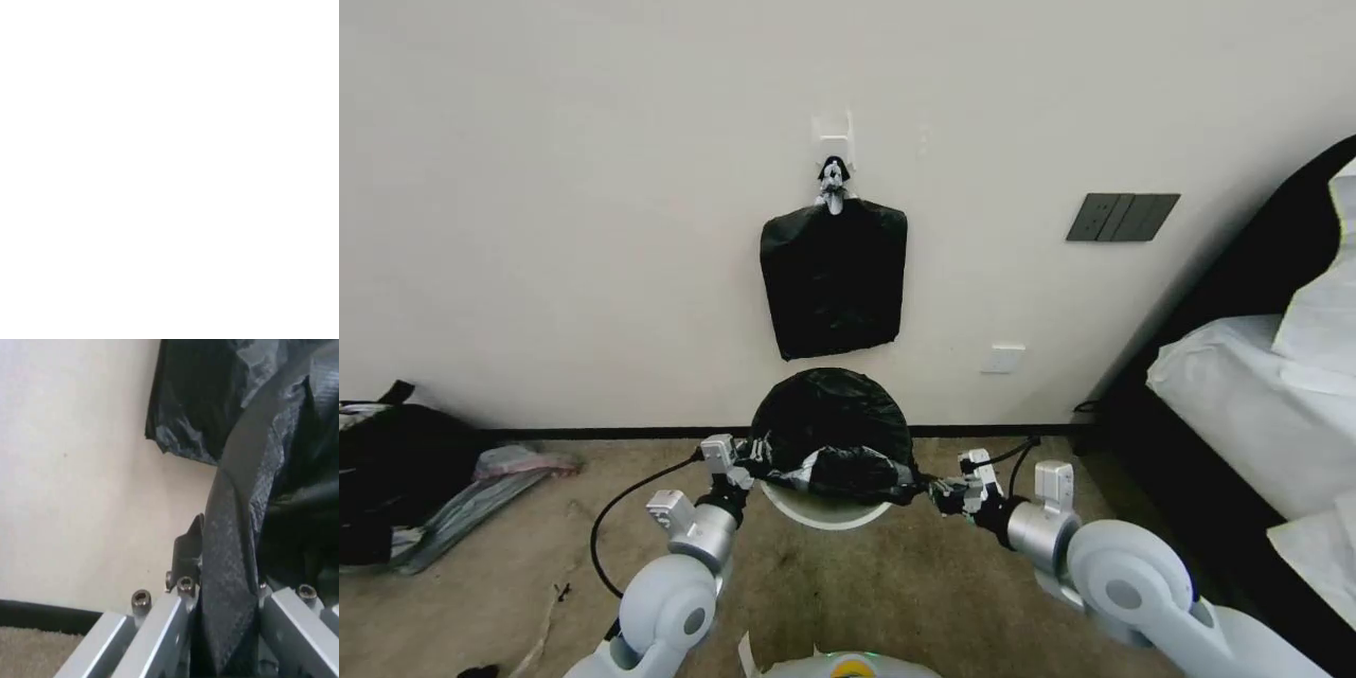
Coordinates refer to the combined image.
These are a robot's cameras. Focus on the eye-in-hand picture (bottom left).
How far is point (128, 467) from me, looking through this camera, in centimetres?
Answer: Approximately 43.9 centimetres.
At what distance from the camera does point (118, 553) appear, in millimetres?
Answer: Approximately 513 millimetres.
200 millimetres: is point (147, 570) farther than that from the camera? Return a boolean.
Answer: True
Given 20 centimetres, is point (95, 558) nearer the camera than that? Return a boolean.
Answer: False
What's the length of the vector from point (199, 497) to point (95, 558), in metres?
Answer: Approximately 0.237 metres.
